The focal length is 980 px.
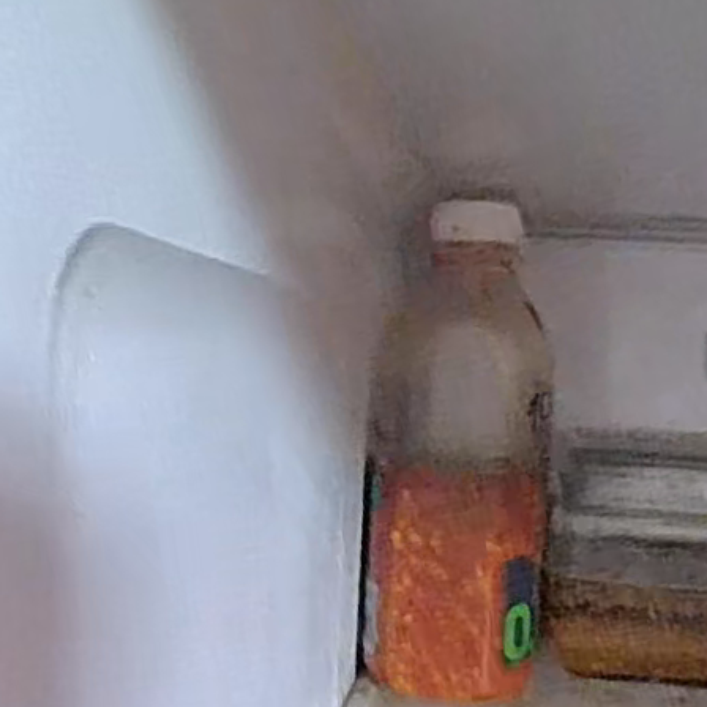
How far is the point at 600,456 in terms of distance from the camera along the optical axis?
452 mm

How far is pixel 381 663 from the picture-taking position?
1.397ft

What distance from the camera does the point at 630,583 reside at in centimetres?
43.9

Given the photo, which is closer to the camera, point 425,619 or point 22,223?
point 22,223

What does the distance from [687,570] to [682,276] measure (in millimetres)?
183

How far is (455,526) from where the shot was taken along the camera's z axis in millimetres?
415

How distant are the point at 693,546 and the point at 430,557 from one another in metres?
0.13

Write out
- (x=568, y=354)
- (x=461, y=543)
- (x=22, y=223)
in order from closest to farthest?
(x=22, y=223), (x=461, y=543), (x=568, y=354)

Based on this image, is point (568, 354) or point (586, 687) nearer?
point (586, 687)

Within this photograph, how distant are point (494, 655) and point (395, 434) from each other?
0.11m

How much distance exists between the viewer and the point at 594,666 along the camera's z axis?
17.47 inches

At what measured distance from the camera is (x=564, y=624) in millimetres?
447

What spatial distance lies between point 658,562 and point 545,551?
0.05 meters

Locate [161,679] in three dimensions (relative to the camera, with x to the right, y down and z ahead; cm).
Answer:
(-3.7, 6.4, 18.8)

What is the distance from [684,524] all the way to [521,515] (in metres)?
0.08

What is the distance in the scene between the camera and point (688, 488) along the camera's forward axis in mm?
446

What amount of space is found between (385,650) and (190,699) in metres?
0.23

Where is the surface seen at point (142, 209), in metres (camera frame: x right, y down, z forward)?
(-0.032, -0.022, 0.156)

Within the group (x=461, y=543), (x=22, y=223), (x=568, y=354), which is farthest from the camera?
(x=568, y=354)

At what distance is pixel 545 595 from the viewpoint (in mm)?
448

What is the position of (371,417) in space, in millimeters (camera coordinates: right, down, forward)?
(9, 30, 443)

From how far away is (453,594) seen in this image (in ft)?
1.36
